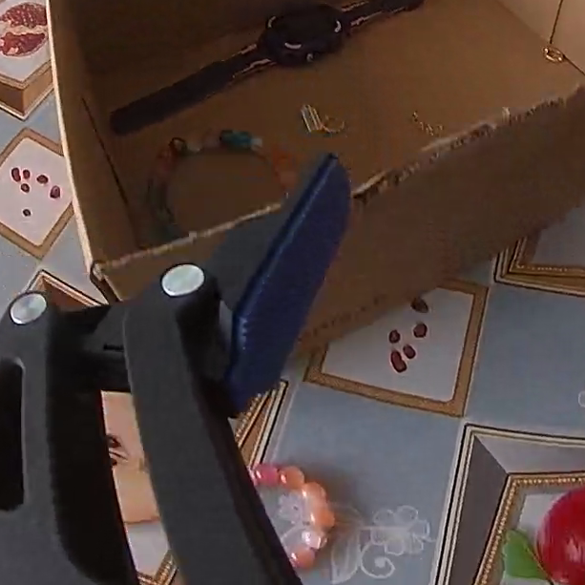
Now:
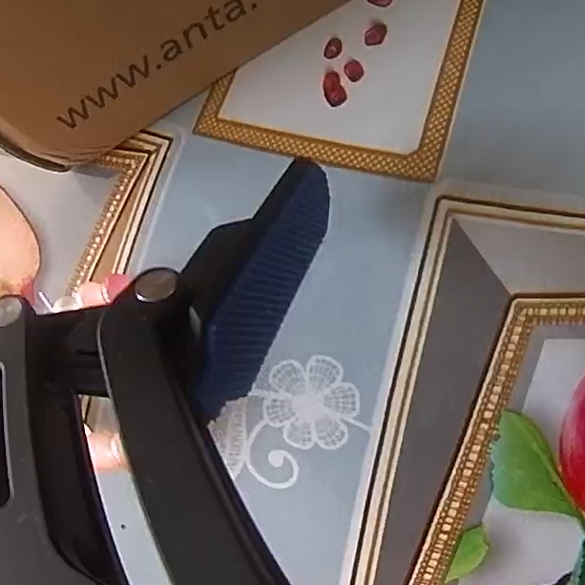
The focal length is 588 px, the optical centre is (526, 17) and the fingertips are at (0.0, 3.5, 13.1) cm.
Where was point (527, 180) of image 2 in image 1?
[513, 417]
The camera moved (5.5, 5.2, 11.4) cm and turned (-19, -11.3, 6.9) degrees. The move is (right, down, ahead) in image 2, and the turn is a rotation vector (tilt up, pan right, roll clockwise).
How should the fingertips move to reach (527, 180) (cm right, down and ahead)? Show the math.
Match in image 1: (513, 417)
Lens distortion: large, but it mostly cancels out here
With the camera's turn undone = (513, 417) rotated by (19, 11.3, -6.9) degrees = (656, 174)
Disparity in x = 656 - 527 = 129 px
Pixels from centre = 656 - 526 = 130 px
Depth = (focal length * move right - pixels from centre * move ahead) / disparity = (588 * 5.5 - 130 * 11.4) / 129 = (3234 - 1482) / 129 = 1752 / 129 = 13.6 cm
Right of the camera = (x - centre x) * depth / focal length = (527 - 526) * 13.6 / 588 = 0.0 cm
Down from the camera = (y - centre y) * depth / focal length = (180 - 17) * 13.6 / 588 = 3.8 cm
Offset = (right, down, depth) - fingertips = (0.0, 3.8, 13.6) - (0.0, 3.5, 13.1) = (0.0, 0.3, 0.5) cm
Between the fingers? yes
